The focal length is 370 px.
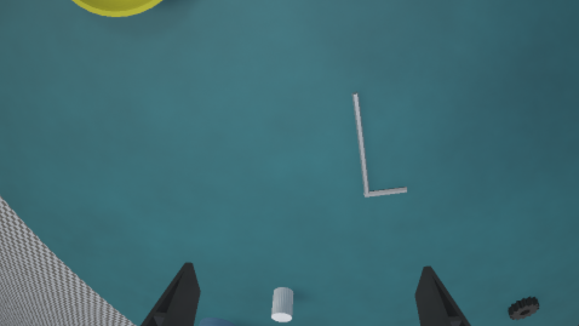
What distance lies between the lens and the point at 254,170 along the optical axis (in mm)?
255

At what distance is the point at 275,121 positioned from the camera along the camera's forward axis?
0.751 ft

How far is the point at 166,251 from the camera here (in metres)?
0.327

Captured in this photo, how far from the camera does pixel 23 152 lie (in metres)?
0.261

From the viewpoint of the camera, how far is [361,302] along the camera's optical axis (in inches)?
14.28

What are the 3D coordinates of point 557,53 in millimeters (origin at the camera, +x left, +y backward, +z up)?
(-163, -178, 69)

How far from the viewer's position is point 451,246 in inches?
11.69

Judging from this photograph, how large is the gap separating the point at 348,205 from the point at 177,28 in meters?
0.171

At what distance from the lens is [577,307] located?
381 mm

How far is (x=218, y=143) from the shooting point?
0.243 metres

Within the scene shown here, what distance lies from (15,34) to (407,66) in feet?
0.844

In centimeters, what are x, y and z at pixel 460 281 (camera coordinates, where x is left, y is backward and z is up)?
(-17.3, -33.3, -12.1)

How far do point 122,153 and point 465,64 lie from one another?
0.238m
